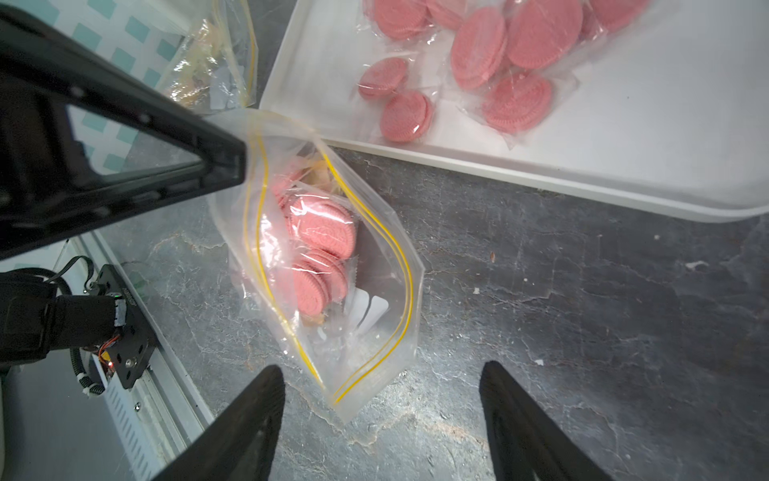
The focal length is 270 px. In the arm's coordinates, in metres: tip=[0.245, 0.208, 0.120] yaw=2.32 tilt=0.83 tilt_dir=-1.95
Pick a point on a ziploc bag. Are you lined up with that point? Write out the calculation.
Ziploc bag: at (348, 234)
Where the gripper would land if it went straight down: (446, 349)
Gap right in the image ≈ -0.047 m
Gap up in the image ≈ 0.070 m
Image right, in the arm's axes = (cos(yaw), sin(yaw)) = (cos(2.32), sin(2.32)) = (-0.681, 0.732)
Image up, in the arm's axes = (-sin(yaw), cos(yaw)) = (-0.732, -0.681)
Move = gap right × image right + gap up × image up = -0.047 × (-0.681, 0.732) + 0.070 × (-0.732, -0.681) = (-0.019, -0.082) m
Target = tip + move = (0.245, 0.208) + (-0.019, -0.082) = (0.226, 0.126) m
Distance to move = √((-0.019)² + (-0.082)²) = 0.084 m
Lined up (within 0.02 m)? 0.084 ≥ 0.02, so no
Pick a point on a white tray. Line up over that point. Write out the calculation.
White tray: at (655, 141)
Where the gripper would land if it went straight down: (446, 349)
Gap right in the image ≈ 0.132 m
Gap up in the image ≈ 0.116 m
Image right, in the arm's axes = (cos(yaw), sin(yaw)) = (cos(2.32), sin(2.32)) = (-0.681, 0.732)
Image up, in the arm's axes = (-sin(yaw), cos(yaw)) = (-0.732, -0.681)
Move = gap right × image right + gap up × image up = 0.132 × (-0.681, 0.732) + 0.116 × (-0.732, -0.681) = (-0.175, 0.018) m
Target = tip + move = (0.245, 0.208) + (-0.175, 0.018) = (0.070, 0.226) m
Distance to move = √((-0.175)² + 0.018²) = 0.176 m
Already lined up (within 0.02 m)? 0.176 ≥ 0.02, so no
